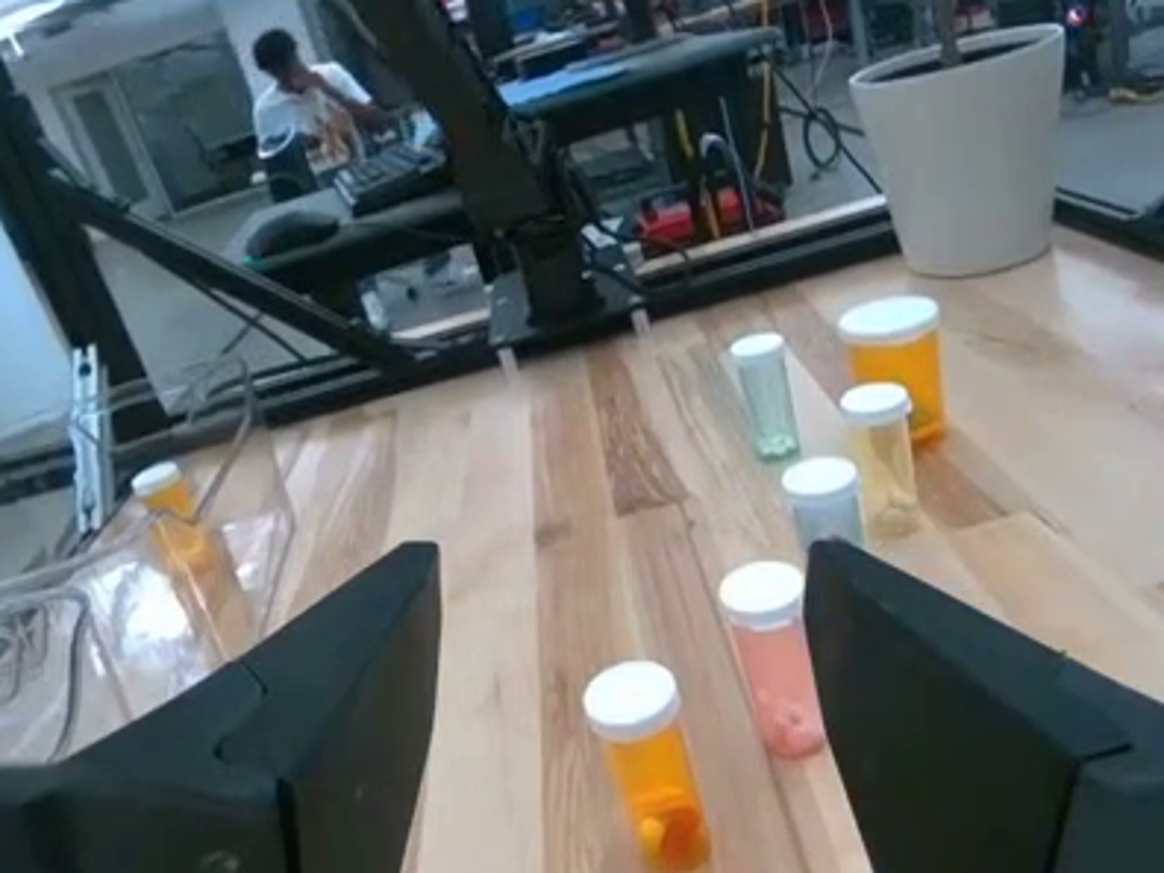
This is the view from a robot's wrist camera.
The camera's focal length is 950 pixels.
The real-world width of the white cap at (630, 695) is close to 1.1 inches.
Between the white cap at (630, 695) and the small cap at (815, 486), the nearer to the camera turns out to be the white cap.
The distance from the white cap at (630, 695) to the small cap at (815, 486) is 5.4 inches.
